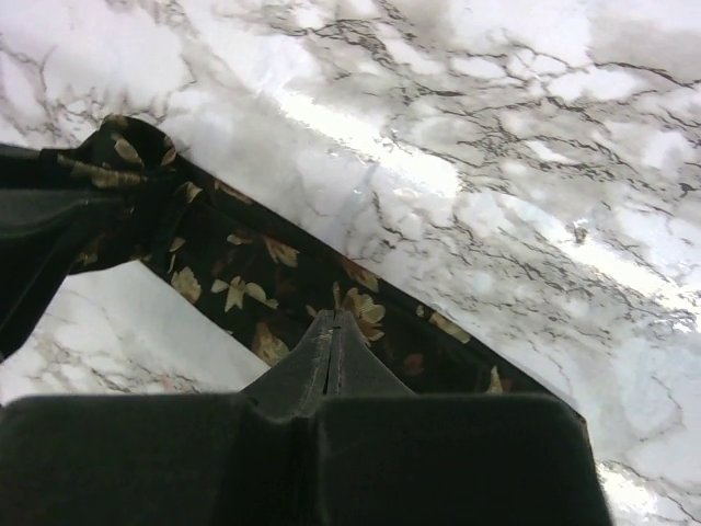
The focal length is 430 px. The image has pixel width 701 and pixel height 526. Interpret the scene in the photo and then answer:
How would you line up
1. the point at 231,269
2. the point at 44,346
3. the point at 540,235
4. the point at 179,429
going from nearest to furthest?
the point at 179,429
the point at 540,235
the point at 231,269
the point at 44,346

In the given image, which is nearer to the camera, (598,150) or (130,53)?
(598,150)

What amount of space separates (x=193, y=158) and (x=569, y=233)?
0.193 metres

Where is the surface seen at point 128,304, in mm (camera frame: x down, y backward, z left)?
(23, -252, 133)

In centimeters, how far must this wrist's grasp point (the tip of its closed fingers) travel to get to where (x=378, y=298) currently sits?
6.0

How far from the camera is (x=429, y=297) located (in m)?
0.203

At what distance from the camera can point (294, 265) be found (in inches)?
8.46

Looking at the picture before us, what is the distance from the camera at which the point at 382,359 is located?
204 mm

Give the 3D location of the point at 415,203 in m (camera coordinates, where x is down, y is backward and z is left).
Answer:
(-0.029, -0.203, -0.029)

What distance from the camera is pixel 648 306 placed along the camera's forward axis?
0.585ft

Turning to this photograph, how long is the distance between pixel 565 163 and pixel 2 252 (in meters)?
0.216

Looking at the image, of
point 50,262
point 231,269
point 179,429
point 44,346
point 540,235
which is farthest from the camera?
point 44,346

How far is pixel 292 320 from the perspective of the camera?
0.216 meters

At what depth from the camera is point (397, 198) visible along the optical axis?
0.205 m

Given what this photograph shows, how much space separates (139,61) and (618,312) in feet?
0.906

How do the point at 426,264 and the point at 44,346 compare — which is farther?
the point at 44,346

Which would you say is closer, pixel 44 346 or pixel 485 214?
pixel 485 214

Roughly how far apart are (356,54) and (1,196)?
0.511ft

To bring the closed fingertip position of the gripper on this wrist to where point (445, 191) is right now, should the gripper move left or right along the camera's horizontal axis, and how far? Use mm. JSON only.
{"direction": "right", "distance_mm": 48}

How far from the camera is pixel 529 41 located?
0.185 m

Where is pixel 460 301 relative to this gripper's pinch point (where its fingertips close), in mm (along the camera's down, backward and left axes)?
(-3, -50, -56)

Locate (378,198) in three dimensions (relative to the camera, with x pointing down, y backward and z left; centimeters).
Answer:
(-3.2, -20.7, -1.2)

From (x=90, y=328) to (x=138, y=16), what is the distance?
18.4 centimetres

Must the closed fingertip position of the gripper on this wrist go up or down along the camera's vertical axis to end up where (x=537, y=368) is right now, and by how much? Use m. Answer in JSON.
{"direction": "down", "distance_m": 0.027}

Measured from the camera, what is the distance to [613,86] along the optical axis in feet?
0.582

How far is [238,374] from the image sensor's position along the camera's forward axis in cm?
23.4
